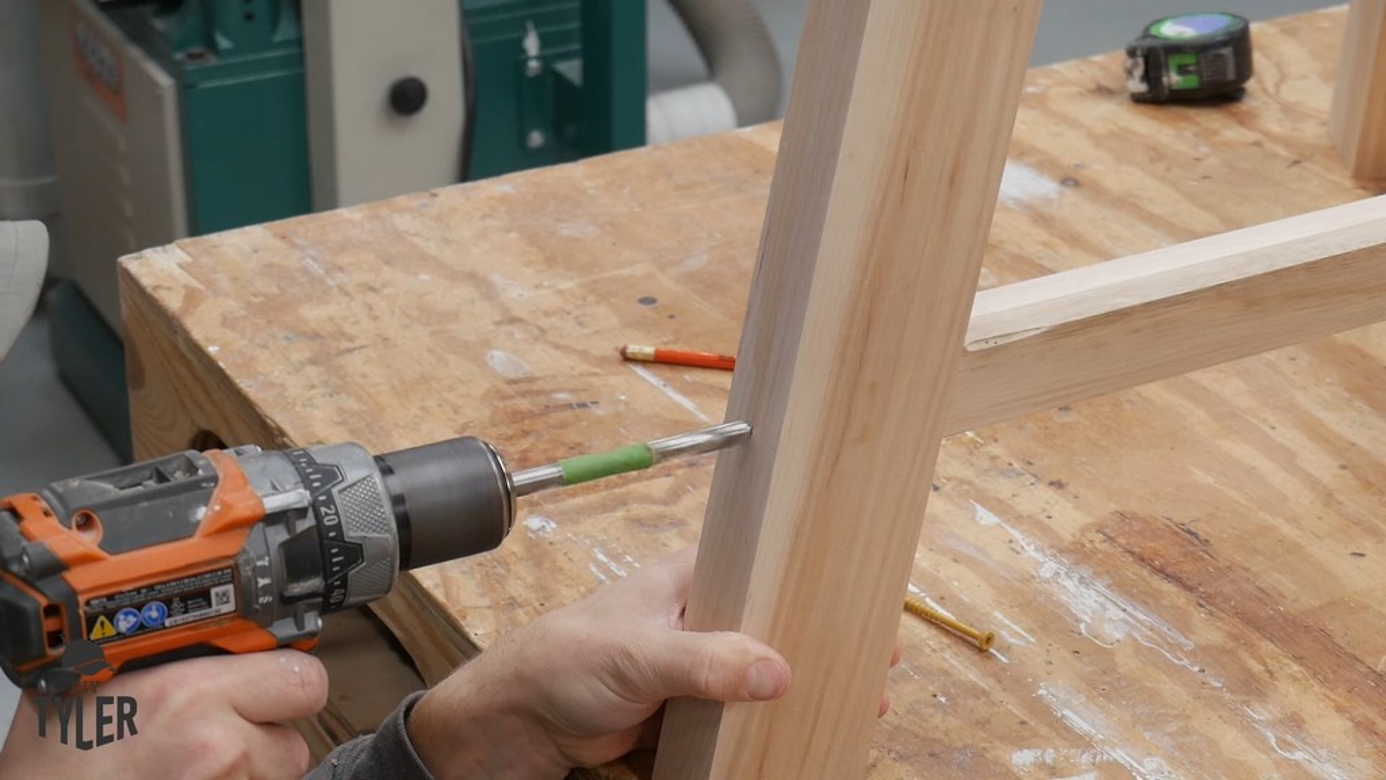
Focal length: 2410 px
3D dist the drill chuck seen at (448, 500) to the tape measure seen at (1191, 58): 0.8 m
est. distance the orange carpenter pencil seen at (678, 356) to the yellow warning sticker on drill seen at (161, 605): 0.4 m
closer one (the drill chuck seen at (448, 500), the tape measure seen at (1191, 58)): the drill chuck
